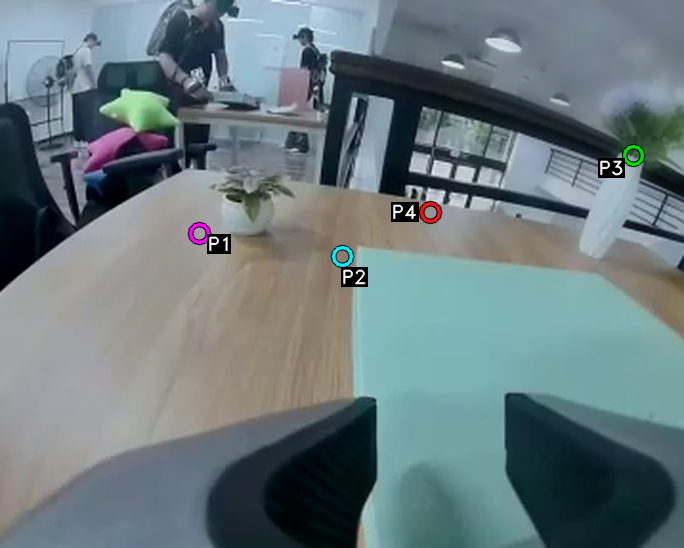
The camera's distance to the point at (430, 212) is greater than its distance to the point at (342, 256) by 7 inches.
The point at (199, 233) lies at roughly 14 inches from the camera.
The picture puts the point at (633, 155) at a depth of 12 inches.
